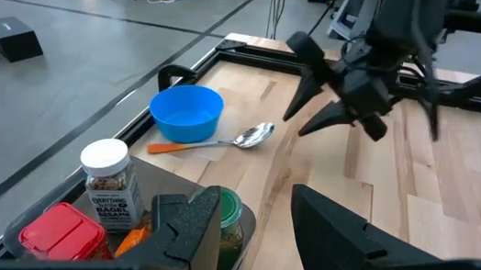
Before I do anything, I need to know how wide the blue bowl at 186,106 is.
[A] 7.6 centimeters
[B] 5.2 centimeters
[C] 11.2 centimeters
Answer: [C]
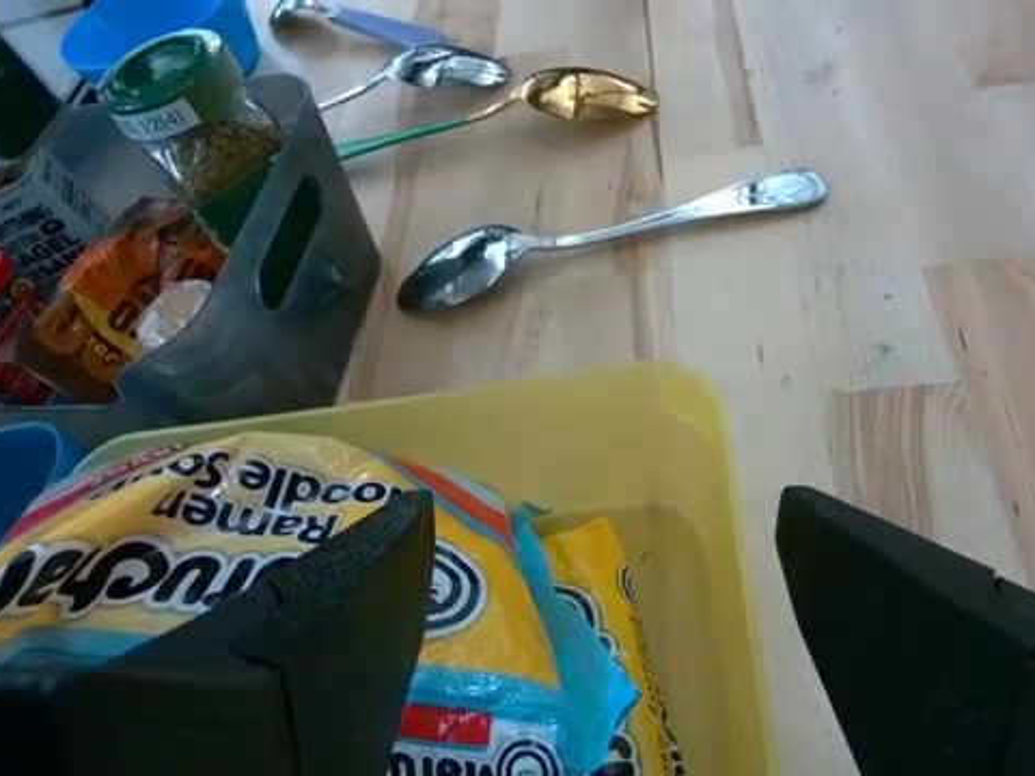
Before I do anything, I need to know how wide the green-lidded jar at 173,93 is.
[A] 3.9 centimeters
[B] 2.5 centimeters
Answer: [A]
